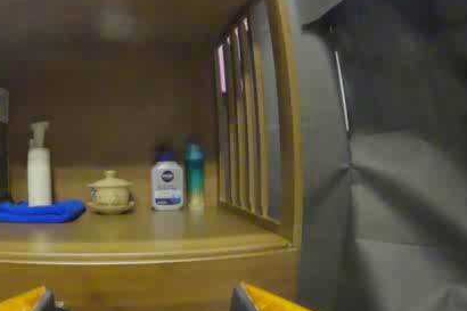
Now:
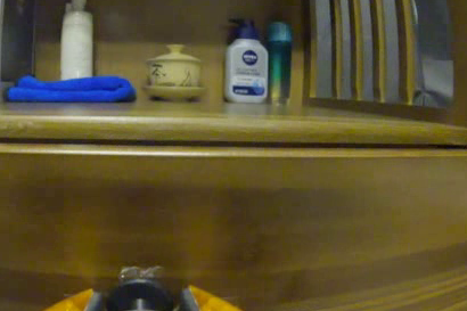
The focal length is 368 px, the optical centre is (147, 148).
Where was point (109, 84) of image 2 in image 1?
[59, 210]
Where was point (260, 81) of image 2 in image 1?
[176, 193]
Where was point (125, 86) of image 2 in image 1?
[72, 208]
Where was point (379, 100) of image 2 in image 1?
[250, 211]
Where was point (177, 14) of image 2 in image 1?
[118, 132]
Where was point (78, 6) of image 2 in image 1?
[38, 142]
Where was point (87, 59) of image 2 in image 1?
[46, 186]
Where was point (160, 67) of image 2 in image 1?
[96, 192]
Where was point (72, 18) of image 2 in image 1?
[34, 153]
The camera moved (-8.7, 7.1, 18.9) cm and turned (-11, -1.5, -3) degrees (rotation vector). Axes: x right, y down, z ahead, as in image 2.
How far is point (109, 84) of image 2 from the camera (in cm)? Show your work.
Same point in image 1: (59, 210)
Lens distortion: too large to triangulate
Estimated depth ≈ 39.4 cm
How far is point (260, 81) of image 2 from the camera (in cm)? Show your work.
Same point in image 1: (176, 193)
Lens distortion: too large to triangulate
Estimated depth ≈ 49.8 cm
